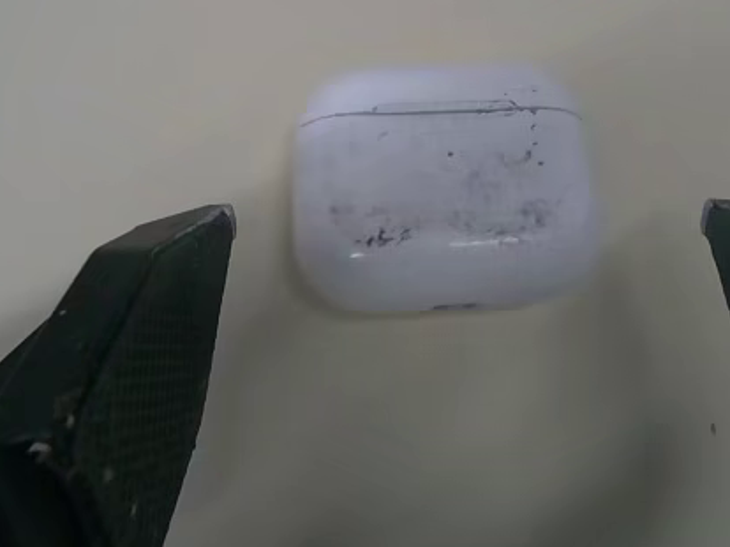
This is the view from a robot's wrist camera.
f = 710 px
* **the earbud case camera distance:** 10.4 cm.
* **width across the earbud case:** 4.6 cm.
